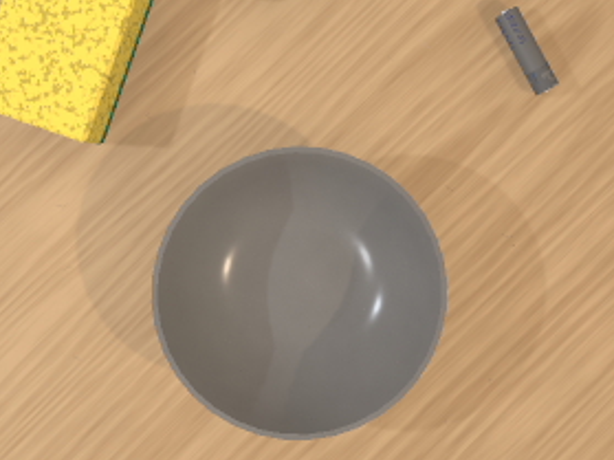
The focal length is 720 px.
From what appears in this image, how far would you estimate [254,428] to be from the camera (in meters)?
0.373

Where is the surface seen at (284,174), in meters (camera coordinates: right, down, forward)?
(-0.011, -0.030, 0.386)

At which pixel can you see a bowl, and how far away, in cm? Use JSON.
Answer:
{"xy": [300, 293], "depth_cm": 41.2}

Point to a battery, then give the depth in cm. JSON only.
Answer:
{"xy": [527, 51], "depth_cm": 39.1}

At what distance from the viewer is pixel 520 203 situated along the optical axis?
412 millimetres

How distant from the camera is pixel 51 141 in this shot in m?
0.409

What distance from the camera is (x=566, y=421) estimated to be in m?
0.422

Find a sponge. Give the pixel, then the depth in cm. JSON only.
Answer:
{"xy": [64, 36], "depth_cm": 37.0}

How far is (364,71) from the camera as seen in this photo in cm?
40.6

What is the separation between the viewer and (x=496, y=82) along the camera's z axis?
0.406m

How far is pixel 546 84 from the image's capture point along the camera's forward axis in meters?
0.392

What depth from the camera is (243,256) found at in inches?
16.13
